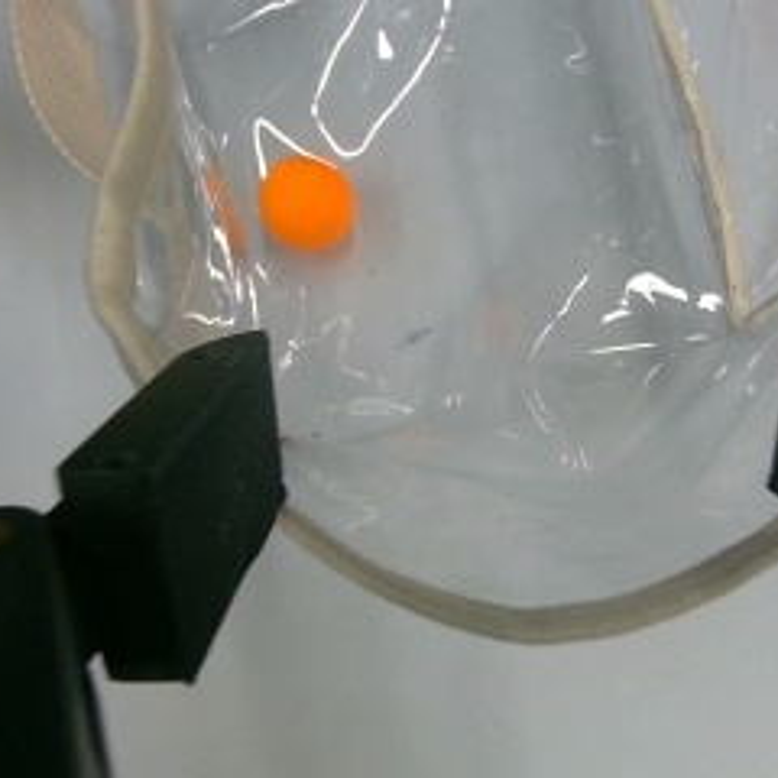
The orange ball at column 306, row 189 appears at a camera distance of 29 cm.
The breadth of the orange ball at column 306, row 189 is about 4 cm.
